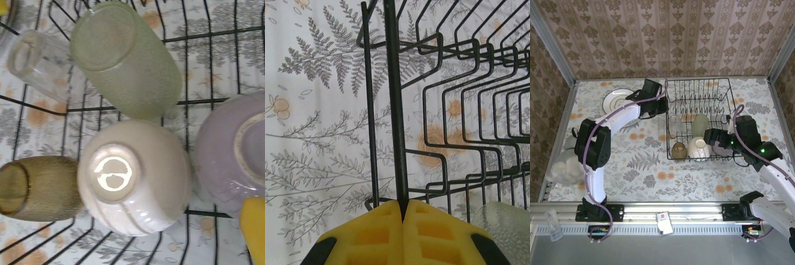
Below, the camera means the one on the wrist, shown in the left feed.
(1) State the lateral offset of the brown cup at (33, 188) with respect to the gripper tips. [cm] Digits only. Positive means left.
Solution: 7.4
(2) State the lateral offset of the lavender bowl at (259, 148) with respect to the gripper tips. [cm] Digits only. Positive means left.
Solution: -9.7
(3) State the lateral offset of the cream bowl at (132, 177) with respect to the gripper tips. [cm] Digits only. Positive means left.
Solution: -1.4
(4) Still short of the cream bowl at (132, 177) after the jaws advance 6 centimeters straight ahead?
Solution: yep
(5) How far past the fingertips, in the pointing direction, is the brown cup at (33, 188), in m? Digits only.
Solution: 0.108
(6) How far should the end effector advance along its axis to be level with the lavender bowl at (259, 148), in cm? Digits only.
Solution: 7.0
